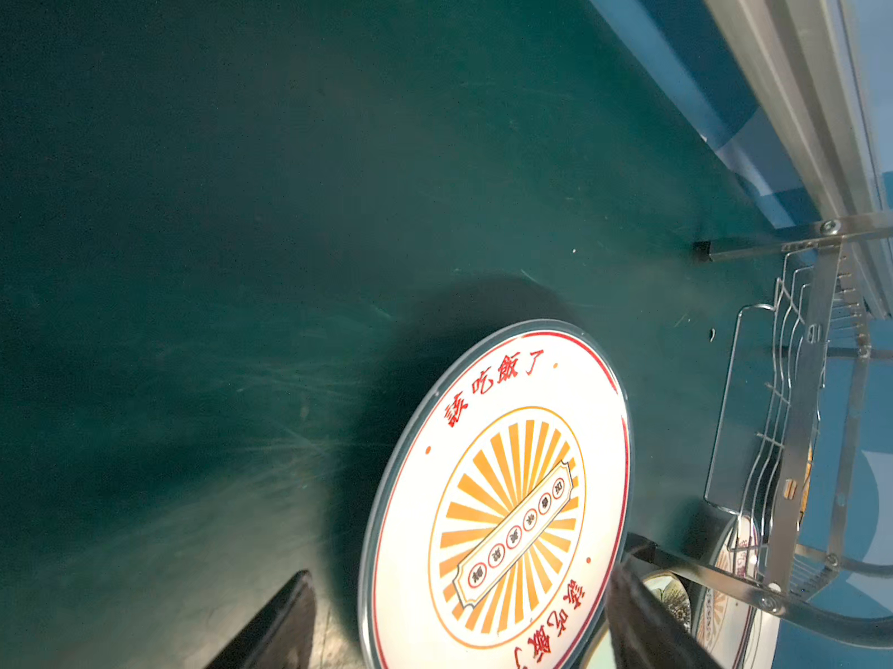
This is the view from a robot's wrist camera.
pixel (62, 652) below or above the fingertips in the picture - below
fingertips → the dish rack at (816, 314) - 0.30 metres
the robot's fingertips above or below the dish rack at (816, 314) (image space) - below
